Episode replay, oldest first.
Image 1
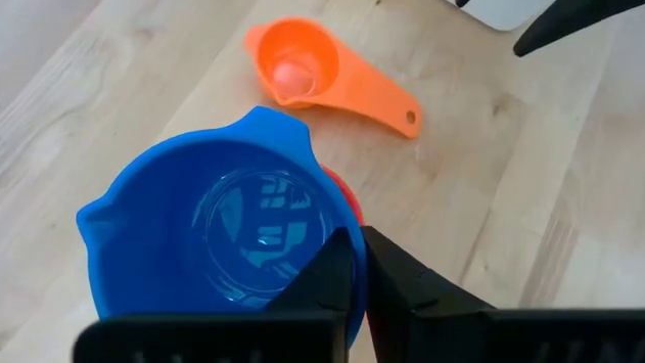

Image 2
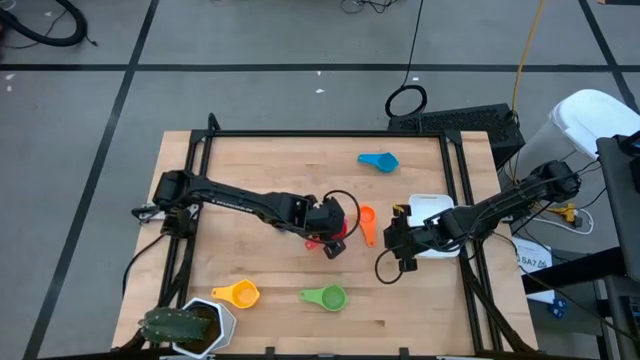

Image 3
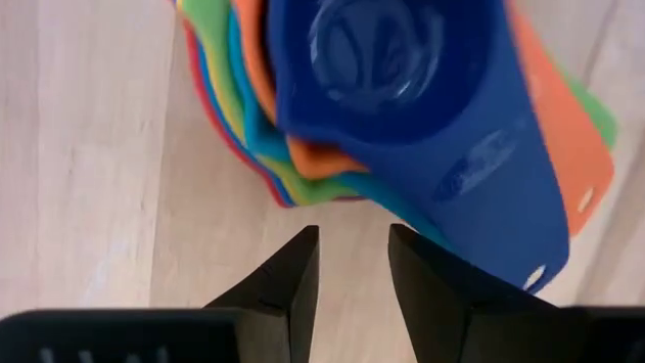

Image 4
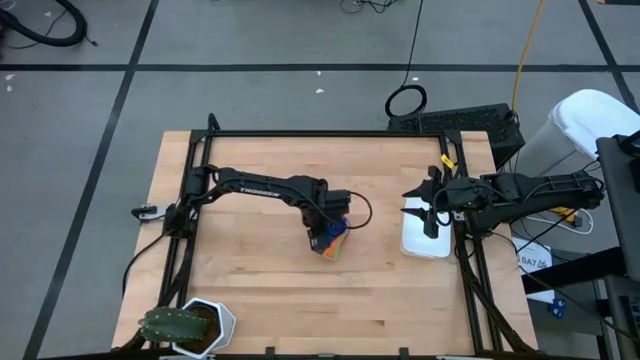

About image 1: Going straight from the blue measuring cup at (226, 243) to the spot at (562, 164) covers 0.269 meters.
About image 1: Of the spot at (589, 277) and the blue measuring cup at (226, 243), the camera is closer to the blue measuring cup at (226, 243).
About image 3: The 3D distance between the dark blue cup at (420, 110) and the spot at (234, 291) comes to 0.059 meters.
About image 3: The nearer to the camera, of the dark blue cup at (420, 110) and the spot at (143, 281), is the dark blue cup at (420, 110).
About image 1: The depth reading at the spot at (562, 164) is 0.262 meters.
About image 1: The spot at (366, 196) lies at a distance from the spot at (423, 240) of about 0.051 meters.
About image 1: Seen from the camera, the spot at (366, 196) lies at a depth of 0.237 meters.
